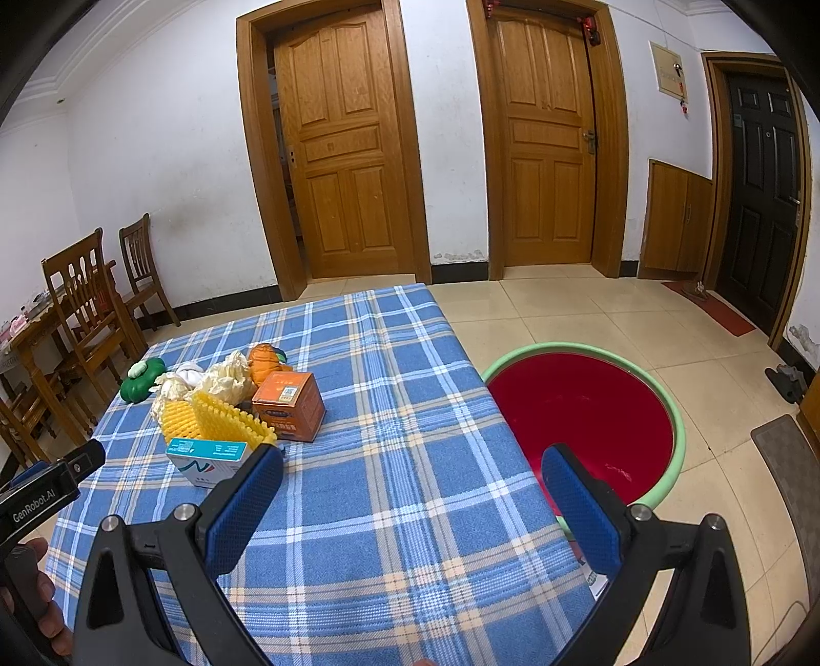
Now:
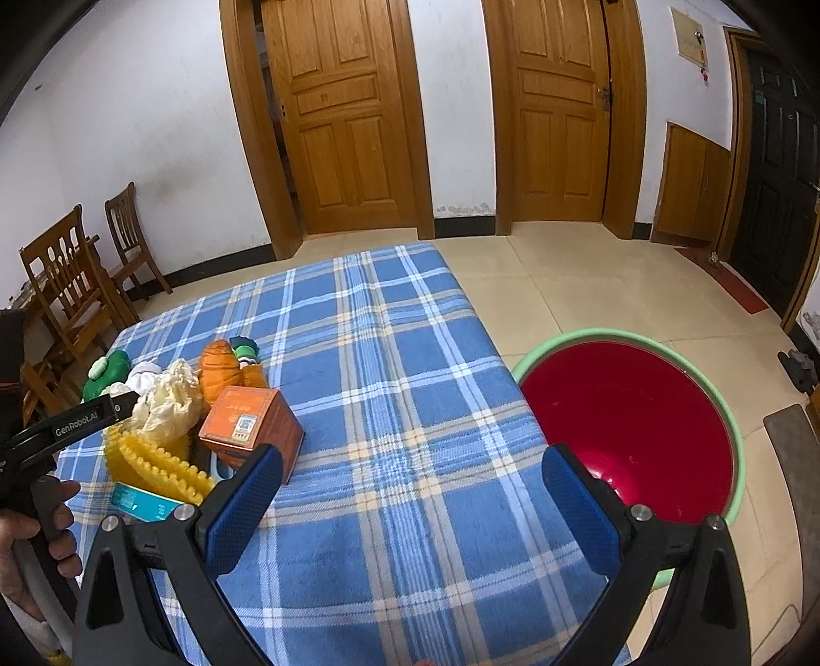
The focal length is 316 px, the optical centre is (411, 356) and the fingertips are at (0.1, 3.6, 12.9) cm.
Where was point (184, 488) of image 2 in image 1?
[244, 427]
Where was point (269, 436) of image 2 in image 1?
[304, 402]
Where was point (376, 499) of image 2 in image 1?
[378, 447]
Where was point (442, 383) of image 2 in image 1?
[426, 377]
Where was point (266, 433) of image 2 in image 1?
[303, 399]
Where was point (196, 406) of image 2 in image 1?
[247, 385]
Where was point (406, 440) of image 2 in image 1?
[399, 412]
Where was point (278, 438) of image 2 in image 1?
[310, 406]
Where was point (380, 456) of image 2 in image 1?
[381, 422]
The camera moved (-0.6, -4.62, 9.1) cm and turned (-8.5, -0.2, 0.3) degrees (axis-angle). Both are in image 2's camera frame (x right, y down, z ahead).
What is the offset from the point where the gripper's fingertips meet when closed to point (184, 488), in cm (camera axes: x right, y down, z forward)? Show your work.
In image 1: (244, 427)
Lens distortion: too large to triangulate
Depth by eye ≈ 12.1 cm
Right of the camera ≈ -11.7 cm
Down from the camera ≈ 6.9 cm
Offset = (right, down, depth) - fingertips = (-11.7, 6.9, 12.1) - (0.1, 3.6, 12.9) = (-11.8, 3.3, -0.8) cm
Would the fingertips close on that exact spot? no
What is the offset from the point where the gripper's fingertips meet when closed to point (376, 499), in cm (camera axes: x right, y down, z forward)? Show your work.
In image 1: (378, 447)
Lens distortion: too large to triangulate
Depth by eye ≈ 17.1 cm
Right of the camera ≈ -2.0 cm
Down from the camera ≈ 8.4 cm
Offset = (right, down, depth) - fingertips = (-2.0, 8.4, 17.1) - (0.1, 3.6, 12.9) = (-2.1, 4.8, 4.2) cm
Would the fingertips close on that exact spot? no
